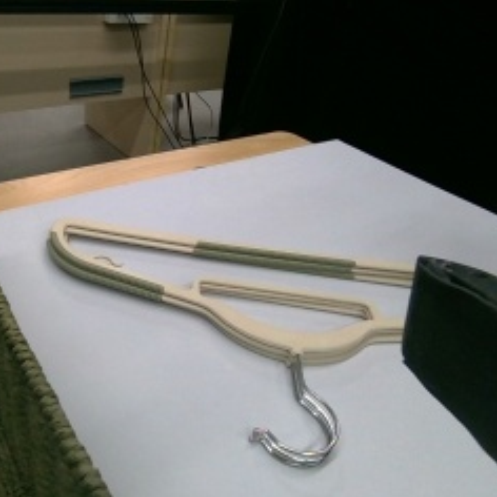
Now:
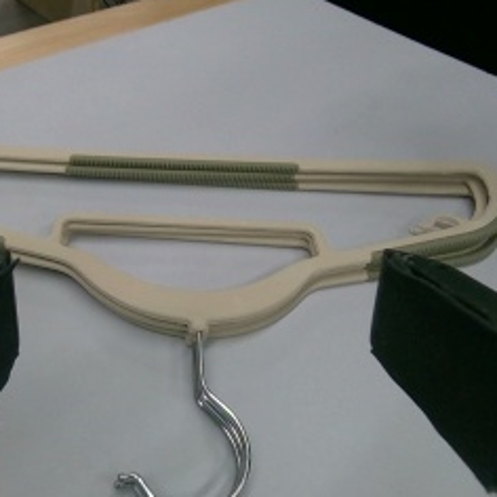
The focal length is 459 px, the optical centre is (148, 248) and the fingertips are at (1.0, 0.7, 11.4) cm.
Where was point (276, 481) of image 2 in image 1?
[355, 450]
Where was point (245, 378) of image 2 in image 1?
[327, 390]
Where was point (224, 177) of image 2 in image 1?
[302, 265]
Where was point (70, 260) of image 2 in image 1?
[208, 305]
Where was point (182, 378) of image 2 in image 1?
[285, 385]
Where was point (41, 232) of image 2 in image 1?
[185, 286]
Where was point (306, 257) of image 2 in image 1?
[364, 320]
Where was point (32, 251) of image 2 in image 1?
[183, 297]
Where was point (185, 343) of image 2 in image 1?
[285, 364]
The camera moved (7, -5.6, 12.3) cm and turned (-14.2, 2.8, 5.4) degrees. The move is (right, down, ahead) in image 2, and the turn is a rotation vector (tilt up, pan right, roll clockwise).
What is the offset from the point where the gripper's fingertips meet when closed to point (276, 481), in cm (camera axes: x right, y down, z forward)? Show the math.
Match in image 1: (355, 450)
Lens distortion: small
Without the rotation = (355, 450) rotated by (14.2, -2.8, -5.4) degrees = (327, 306)
Disparity in y = 306 - 481 = -175 px
Pixels from centre = 306 - 248 = 58 px
Depth = (focal length * move down - pixels from centre * move ahead) / disparity = (459 * (-5.6) - 58 * 12.3) / (-175) = (-2570.4 - 713.4) / (-175) = -3283.8 / (-175) = 18.8 cm
Right of the camera = (x - centre x) * depth / focal length = (276 - 148) * 18.8 / 459 = 5.2 cm
Down from the camera = (y - centre y) * depth / focal length = (481 - 248) * 18.8 / 459 = 9.5 cm
From the fingertips = (right, down, depth) - fingertips = (5.2, 9.5, 18.8) - (1.0, 0.7, 11.4) = (4.2, 8.8, 7.4) cm
Between the fingers? no
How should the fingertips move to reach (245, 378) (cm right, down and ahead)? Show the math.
Match in image 1: (327, 390)
Lens distortion: small
Without the rotation = (327, 390) rotated by (14.2, -2.8, -5.4) degrees = (302, 256)
Disparity in y = 256 - 378 = -122 px
Pixels from centre = 256 - 248 = 8 px
Depth = (focal length * move down - pixels from centre * move ahead) / disparity = (459 * (-5.6) - 8 * 12.3) / (-122) = (-2570.4 - 98.4) / (-122) = -2668.8 / (-122) = 21.9 cm
Right of the camera = (x - centre x) * depth / focal length = (245 - 148) * 21.9 / 459 = 4.6 cm
Down from the camera = (y - centre y) * depth / focal length = (378 - 248) * 21.9 / 459 = 6.2 cm
From the fingertips = (right, down, depth) - fingertips = (4.6, 6.2, 21.9) - (1.0, 0.7, 11.4) = (3.6, 5.5, 10.5) cm
Between the fingers? no
